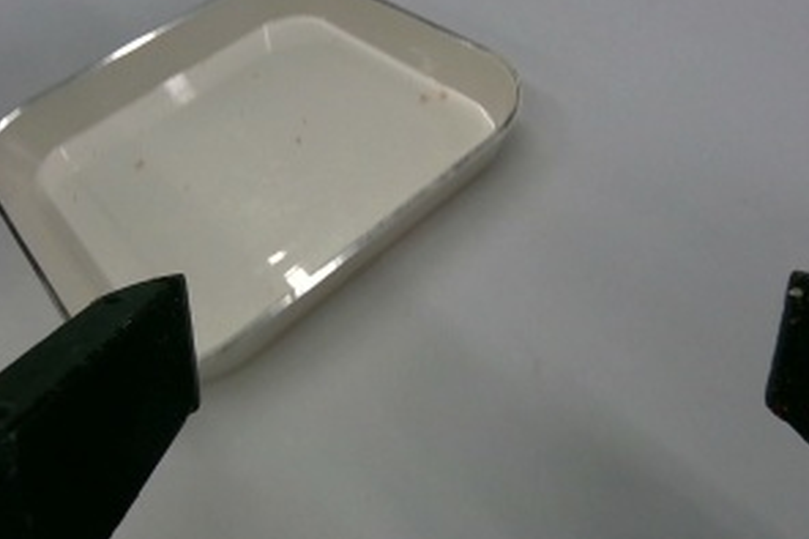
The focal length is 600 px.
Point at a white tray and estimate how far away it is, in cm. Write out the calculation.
Pixel: (230, 162)
Edge pixels: (49, 286), (446, 33)
Size in the image = √((446 − 49)² + (286 − 33)²) = 471 px
True size ≈ 15.2 cm
Depth = focal length × true size ÷ size in the image = 600 × 15.2 ÷ 471 = 19.4 cm
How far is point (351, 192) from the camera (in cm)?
18.9
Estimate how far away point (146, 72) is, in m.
0.237
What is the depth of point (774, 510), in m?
0.120
